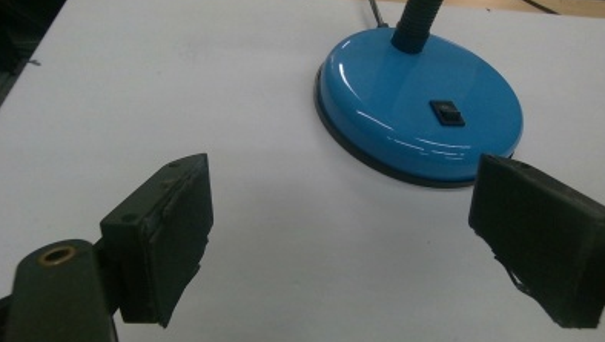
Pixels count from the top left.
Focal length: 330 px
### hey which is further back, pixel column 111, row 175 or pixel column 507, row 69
pixel column 507, row 69

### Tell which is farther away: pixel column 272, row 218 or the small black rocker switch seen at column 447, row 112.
the small black rocker switch seen at column 447, row 112

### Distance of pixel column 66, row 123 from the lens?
0.189 m

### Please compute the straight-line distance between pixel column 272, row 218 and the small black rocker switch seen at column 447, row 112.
0.120 m

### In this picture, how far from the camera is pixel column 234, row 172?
0.183 m

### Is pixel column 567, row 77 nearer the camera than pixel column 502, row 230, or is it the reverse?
pixel column 502, row 230

